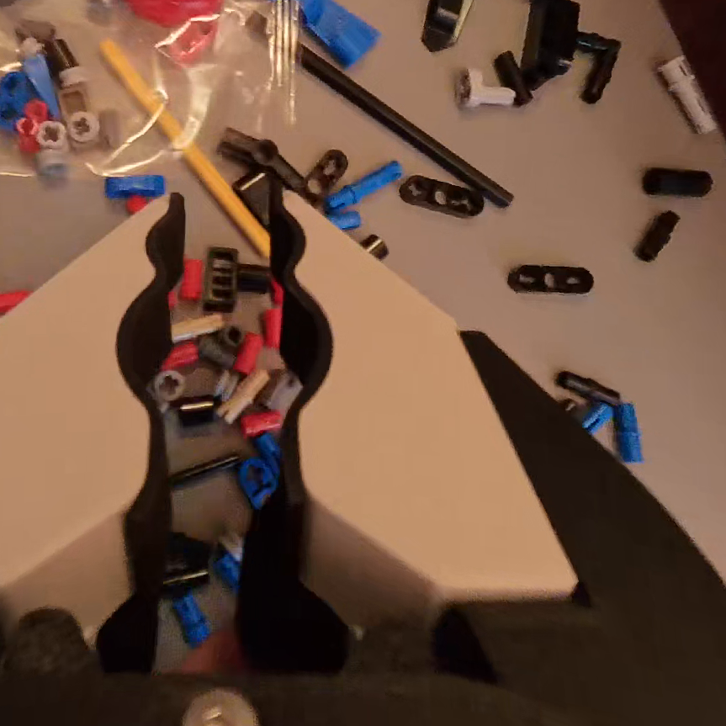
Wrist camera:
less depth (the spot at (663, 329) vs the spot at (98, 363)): spot at (98, 363)
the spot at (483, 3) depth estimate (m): 0.20
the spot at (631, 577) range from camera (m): 0.07
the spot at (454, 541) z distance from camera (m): 0.07
